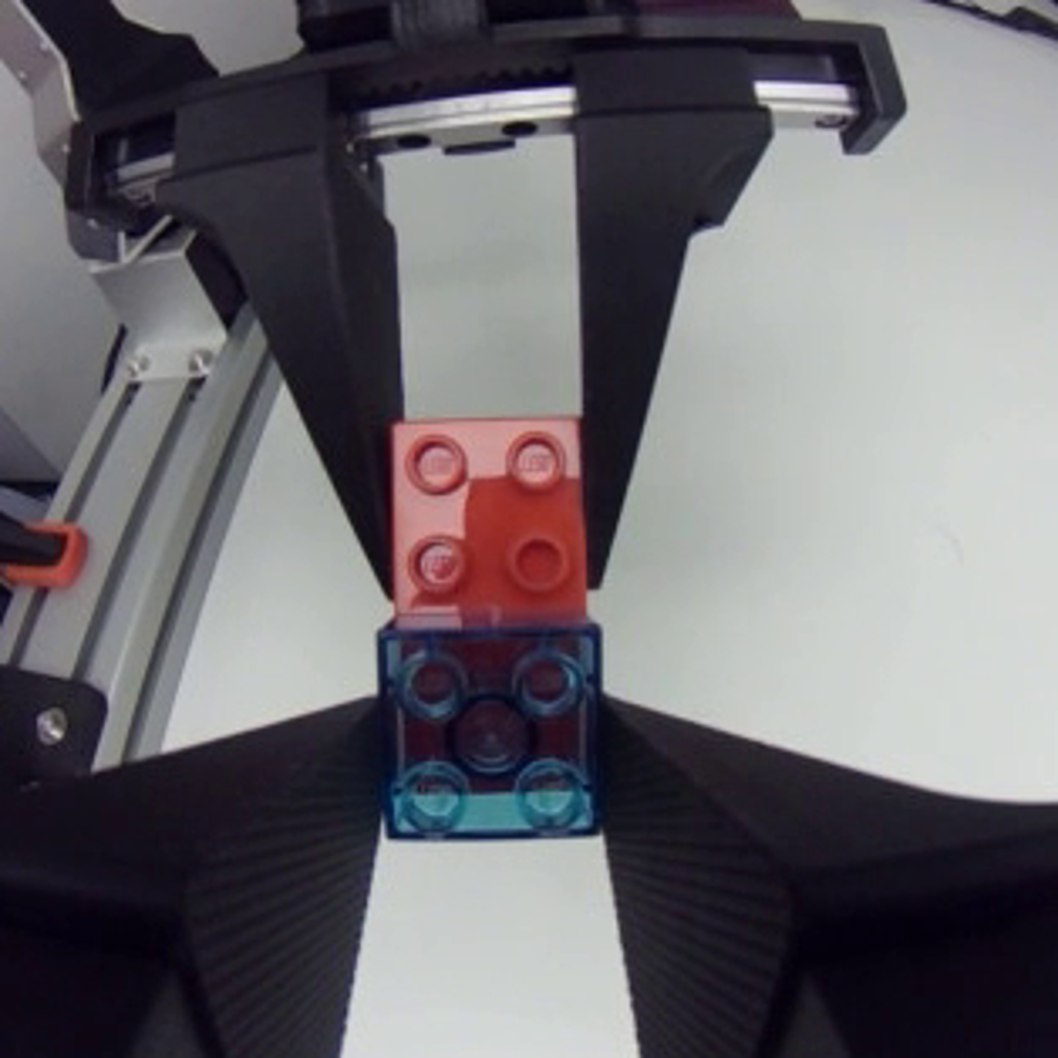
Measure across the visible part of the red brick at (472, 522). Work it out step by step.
Real size ≈ 3.2 cm
Endpoints: (392, 522), (584, 522)
Size in the image = 584 − 392 = 192 px
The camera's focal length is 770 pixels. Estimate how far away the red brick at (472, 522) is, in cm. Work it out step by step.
Depth = focal length × real size ÷ size in the image = 770 × 3.2 ÷ 192 = 12.8 cm
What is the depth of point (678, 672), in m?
0.268
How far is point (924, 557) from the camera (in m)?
0.275
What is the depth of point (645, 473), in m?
0.318
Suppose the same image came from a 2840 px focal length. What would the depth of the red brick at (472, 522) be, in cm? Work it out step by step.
Depth = focal length × real size ÷ size in the image = 2840 × 3.2 ÷ 192 = 47.3 cm
